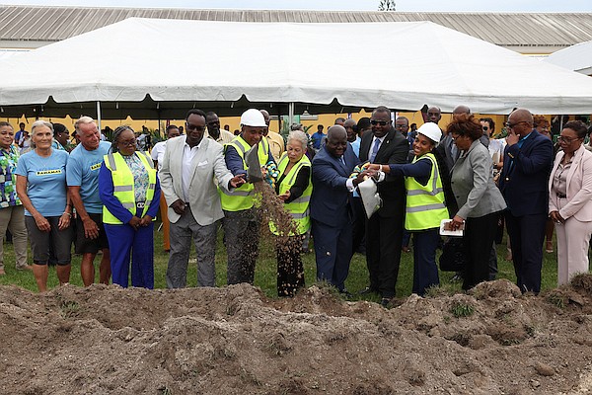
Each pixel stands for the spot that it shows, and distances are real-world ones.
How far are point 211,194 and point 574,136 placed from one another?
355 centimetres

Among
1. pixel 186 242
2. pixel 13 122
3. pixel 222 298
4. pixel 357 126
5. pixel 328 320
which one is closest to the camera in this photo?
pixel 328 320

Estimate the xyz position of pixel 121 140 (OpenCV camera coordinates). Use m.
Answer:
(-1.66, -0.54, 5.88)

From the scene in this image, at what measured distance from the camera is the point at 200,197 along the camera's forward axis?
5.91m

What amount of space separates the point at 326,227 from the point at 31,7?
29812mm

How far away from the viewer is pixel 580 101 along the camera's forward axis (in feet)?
35.8

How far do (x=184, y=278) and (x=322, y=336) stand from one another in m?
2.64

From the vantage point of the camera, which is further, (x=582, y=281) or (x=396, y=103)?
(x=396, y=103)

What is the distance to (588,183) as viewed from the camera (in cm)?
580

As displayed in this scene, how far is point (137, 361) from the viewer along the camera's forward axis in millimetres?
3523

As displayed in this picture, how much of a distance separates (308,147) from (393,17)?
24.2 m

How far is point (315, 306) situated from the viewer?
5.37m

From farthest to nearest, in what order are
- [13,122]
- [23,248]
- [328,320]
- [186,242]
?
[13,122] → [23,248] → [186,242] → [328,320]

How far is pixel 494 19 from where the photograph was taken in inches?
1236

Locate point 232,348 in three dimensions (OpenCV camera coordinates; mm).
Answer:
(-367, 869, 3561)

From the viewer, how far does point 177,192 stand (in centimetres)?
593

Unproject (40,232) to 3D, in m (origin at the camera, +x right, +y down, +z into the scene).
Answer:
(-2.54, 0.35, 6.15)

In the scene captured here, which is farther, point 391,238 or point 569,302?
point 391,238

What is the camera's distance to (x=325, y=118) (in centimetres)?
2244

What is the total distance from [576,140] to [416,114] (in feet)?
58.6

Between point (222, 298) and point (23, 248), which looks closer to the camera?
point (222, 298)

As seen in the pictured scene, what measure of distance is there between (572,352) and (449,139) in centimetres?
334

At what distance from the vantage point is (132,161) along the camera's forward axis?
5969 millimetres
